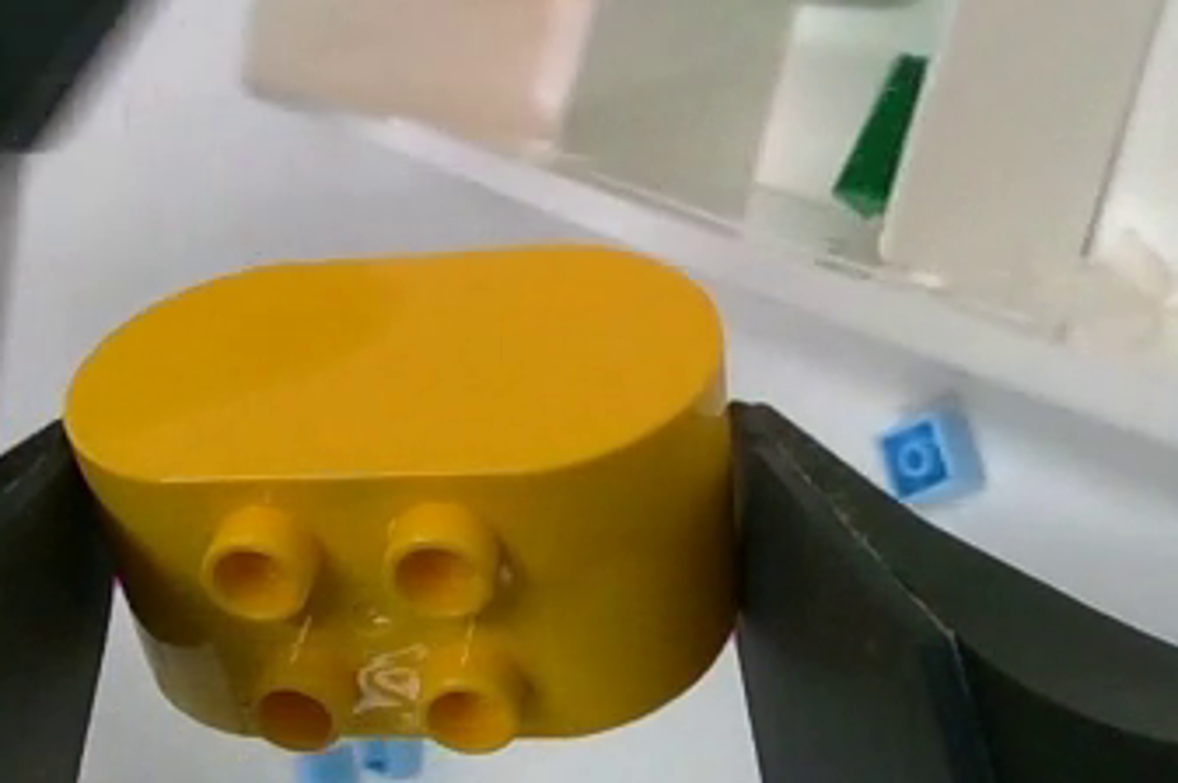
Question: To slide the blue brick near <928, 452> until it touches the yellow-orange lego near <414, 494>, which way, right or left, must the blue brick near <928, 452> be pushed as seen in the image?
A) left
B) right
Answer: A) left

Question: If I tell someone standing where the camera is to look right of the yellow-orange lego near <414, 494> to find the blue brick near <928, 452>, is that correct advice?
A) no
B) yes
Answer: B) yes

